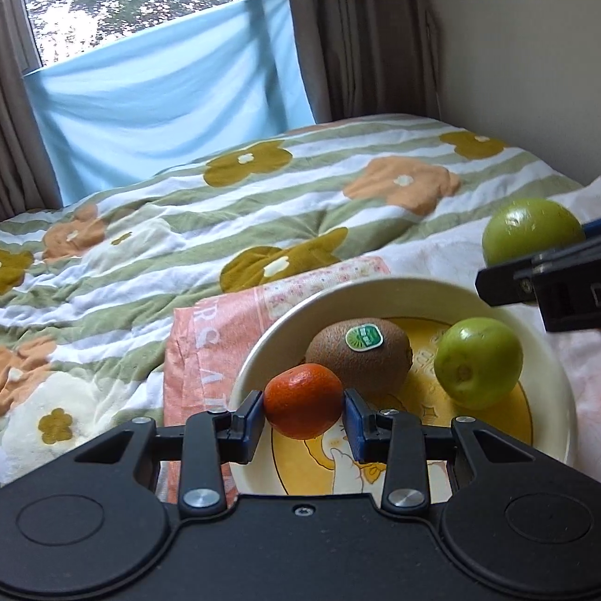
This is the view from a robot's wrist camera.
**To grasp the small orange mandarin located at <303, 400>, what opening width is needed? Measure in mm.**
32 mm

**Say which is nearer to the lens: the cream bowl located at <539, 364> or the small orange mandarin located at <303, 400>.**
The small orange mandarin

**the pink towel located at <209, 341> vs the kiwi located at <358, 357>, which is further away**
The pink towel

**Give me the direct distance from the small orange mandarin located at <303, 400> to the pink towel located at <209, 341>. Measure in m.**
0.147 m

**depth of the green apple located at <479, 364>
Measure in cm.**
16.2 cm

